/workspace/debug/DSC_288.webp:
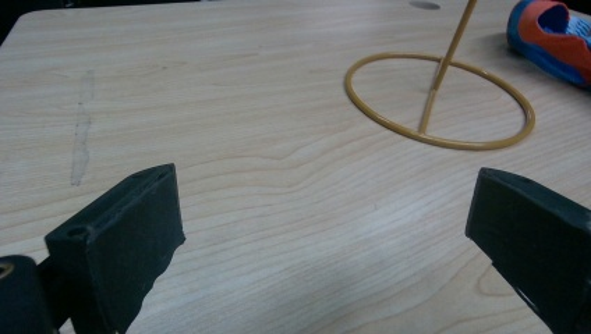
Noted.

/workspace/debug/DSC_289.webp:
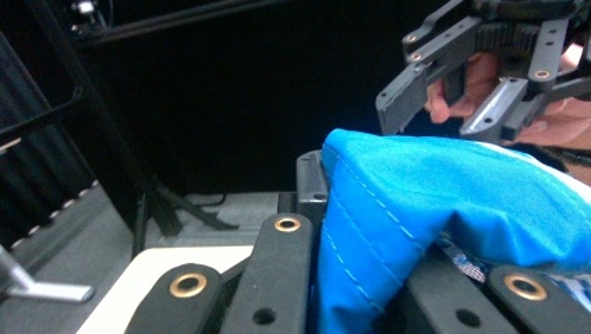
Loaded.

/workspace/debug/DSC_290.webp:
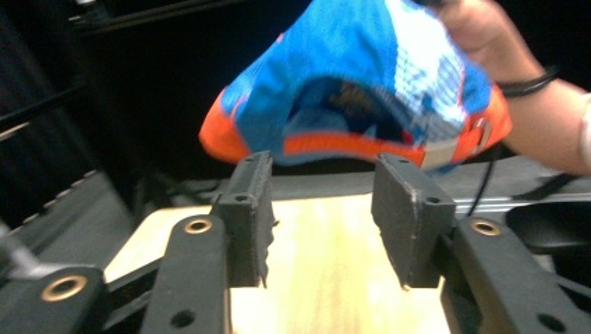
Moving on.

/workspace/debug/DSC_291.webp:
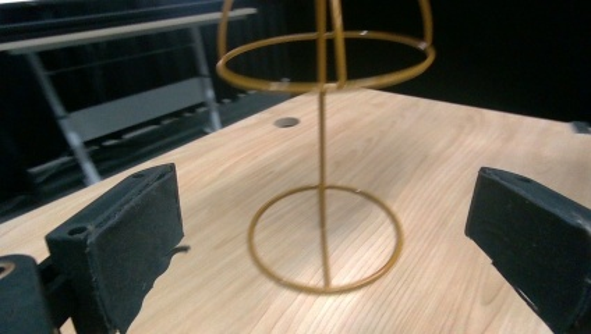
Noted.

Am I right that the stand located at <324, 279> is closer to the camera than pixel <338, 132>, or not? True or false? true
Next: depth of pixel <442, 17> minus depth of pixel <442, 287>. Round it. 102 centimeters
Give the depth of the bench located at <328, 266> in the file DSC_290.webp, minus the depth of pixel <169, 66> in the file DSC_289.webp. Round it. -90 centimeters
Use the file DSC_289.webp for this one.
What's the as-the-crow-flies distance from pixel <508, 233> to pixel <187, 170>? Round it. 180 centimeters
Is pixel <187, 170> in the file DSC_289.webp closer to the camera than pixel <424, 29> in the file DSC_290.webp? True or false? false
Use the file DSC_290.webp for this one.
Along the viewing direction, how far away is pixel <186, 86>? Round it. 153 centimeters
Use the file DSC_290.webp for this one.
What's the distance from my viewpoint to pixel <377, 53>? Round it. 15 centimeters
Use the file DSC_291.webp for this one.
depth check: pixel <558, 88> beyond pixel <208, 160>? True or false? true
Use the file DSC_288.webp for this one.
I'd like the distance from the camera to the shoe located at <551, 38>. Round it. 29 centimeters
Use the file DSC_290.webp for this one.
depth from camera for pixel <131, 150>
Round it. 145 centimeters
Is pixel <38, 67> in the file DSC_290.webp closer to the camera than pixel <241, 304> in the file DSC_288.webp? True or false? false
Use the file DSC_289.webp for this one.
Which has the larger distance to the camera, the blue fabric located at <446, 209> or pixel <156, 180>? pixel <156, 180>
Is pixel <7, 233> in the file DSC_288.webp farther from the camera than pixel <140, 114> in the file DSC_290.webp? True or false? false
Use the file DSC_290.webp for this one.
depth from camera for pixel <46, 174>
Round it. 208 centimeters
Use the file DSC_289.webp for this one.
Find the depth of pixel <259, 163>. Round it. 163 centimeters
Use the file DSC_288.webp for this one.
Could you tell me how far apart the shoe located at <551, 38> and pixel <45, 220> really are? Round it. 43 centimeters
